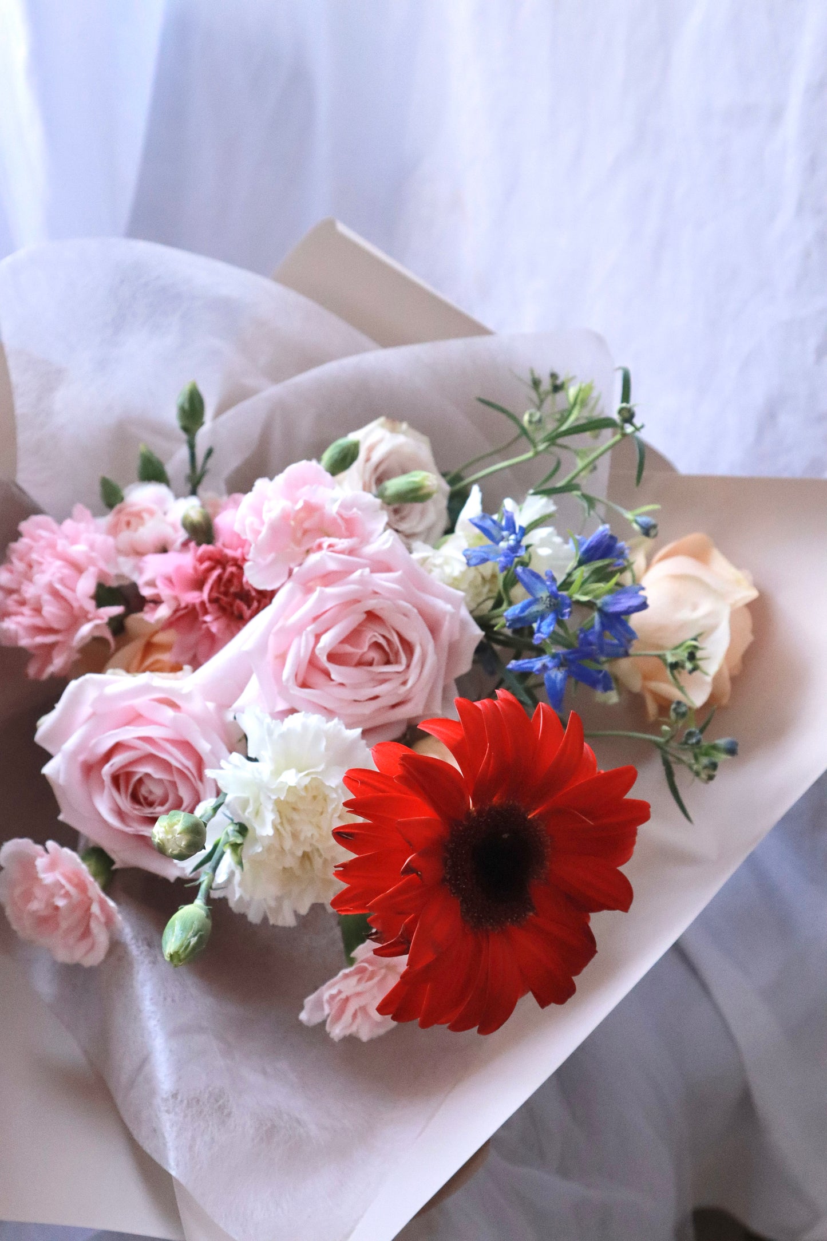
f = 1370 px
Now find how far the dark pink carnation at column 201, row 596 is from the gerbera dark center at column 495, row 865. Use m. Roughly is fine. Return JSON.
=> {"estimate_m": 0.14}
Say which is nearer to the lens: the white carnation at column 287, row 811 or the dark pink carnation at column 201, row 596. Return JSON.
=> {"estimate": "white carnation"}
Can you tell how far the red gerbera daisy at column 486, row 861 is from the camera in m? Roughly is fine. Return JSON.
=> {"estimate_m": 0.40}
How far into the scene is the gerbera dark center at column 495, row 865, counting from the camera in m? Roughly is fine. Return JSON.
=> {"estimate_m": 0.41}
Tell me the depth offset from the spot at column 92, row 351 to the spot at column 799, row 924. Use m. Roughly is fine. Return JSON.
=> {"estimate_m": 0.11}
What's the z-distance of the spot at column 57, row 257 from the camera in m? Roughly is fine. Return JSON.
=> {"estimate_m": 0.52}
